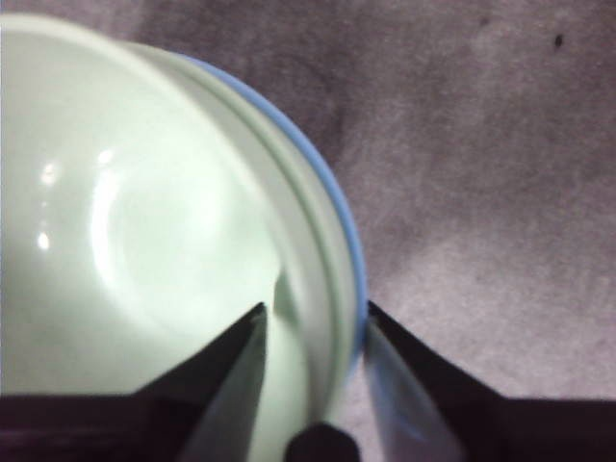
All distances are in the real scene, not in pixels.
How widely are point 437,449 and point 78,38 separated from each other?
0.406 feet

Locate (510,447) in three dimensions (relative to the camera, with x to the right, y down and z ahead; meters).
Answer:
(0.024, 0.027, 0.054)

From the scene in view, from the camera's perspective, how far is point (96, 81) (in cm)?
12.5

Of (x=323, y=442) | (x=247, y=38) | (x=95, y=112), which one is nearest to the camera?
(x=323, y=442)

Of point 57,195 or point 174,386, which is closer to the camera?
point 174,386

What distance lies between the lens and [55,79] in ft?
0.398

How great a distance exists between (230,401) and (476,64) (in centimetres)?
12.9

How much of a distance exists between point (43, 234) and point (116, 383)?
6.0 cm

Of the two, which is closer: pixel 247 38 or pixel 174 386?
pixel 174 386

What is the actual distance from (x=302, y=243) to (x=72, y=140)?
94 mm

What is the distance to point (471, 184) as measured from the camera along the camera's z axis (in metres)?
0.157

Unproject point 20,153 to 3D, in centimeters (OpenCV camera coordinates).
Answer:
(-9.3, -2.4, 13.7)

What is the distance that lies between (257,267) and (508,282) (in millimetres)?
94

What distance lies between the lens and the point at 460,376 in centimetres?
8.8

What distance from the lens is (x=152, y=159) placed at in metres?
0.150

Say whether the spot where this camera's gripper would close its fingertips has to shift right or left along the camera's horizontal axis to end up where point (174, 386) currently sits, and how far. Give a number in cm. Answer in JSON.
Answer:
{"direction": "left", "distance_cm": 2.6}

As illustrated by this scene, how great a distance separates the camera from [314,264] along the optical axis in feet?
0.324

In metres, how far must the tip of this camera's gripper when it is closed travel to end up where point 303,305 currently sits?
0.042

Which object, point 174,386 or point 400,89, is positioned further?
point 400,89

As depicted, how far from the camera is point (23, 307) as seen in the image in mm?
152

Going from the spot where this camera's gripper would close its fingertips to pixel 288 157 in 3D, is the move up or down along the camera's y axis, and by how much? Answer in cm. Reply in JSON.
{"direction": "up", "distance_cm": 4.3}

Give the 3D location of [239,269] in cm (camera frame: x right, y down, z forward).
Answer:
(-2.8, 1.5, 16.0)

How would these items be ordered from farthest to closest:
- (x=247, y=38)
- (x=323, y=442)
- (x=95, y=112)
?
(x=247, y=38)
(x=95, y=112)
(x=323, y=442)

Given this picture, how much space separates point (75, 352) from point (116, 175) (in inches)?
2.60

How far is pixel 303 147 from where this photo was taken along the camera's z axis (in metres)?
0.115

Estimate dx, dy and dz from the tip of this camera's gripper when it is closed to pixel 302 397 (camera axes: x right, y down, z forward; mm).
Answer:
(-4, 22, -9)

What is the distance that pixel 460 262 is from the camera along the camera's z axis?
16.6 cm
